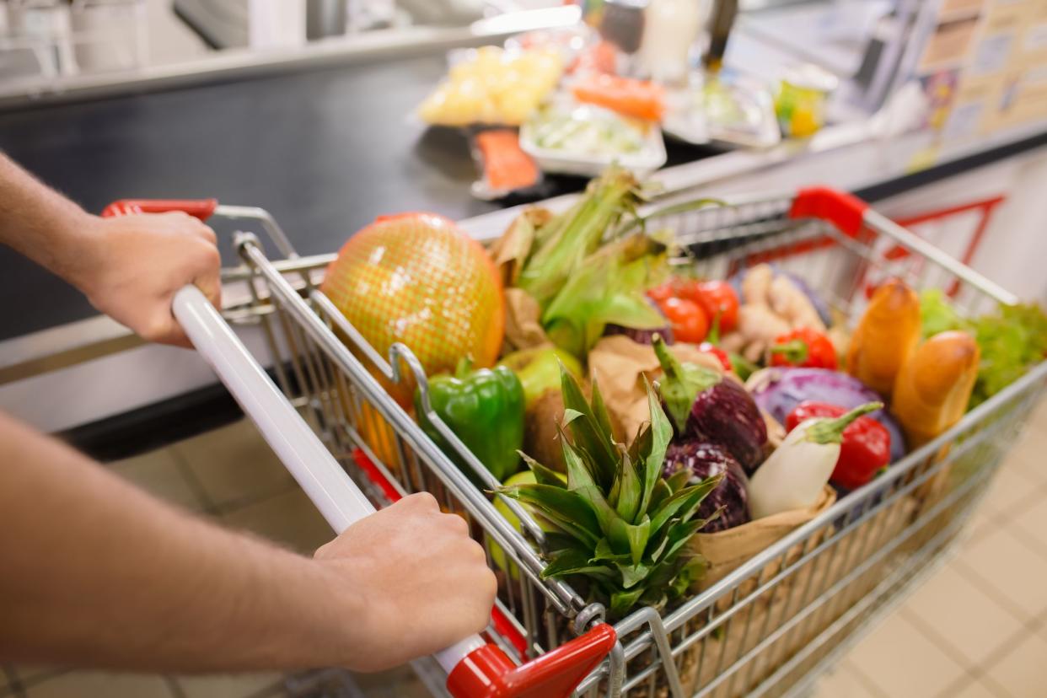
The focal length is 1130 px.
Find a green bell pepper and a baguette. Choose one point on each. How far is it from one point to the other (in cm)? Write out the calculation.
Green bell pepper: at (479, 416), depth ≈ 92.5 cm
Baguette: at (935, 385), depth ≈ 102.9 cm
Difference in the image plane ≈ 41.3 cm
Depth difference = 102.9 − 92.5 = 10.4 cm
Distance = √(difference in the image plane² + depth difference²) = √(41.3² + 10.4²) = 42.6 cm
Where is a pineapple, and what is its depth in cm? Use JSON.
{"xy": [615, 507], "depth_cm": 80.3}
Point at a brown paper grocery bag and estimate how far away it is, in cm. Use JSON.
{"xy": [752, 539], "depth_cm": 89.1}
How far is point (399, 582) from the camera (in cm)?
70.6
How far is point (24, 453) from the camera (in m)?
0.567
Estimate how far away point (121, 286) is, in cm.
91.0
